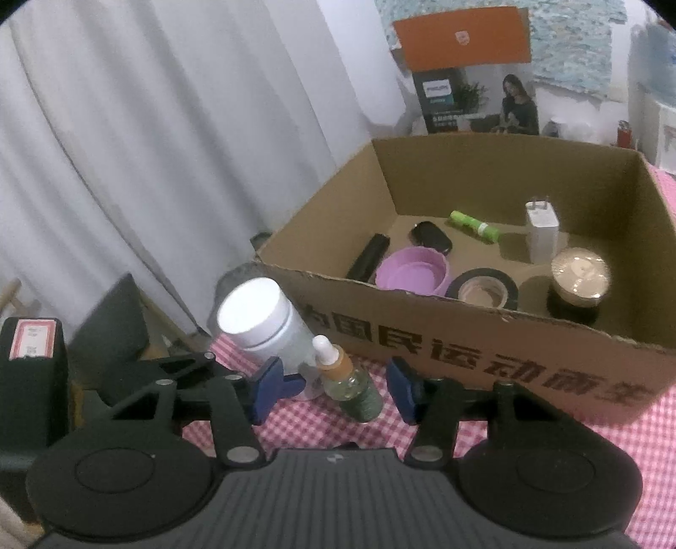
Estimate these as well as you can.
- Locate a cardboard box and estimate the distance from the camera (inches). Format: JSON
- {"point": [485, 351], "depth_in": 6.6}
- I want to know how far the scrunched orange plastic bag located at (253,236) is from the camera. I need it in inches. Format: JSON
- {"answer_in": null}
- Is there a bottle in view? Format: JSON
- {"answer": true}
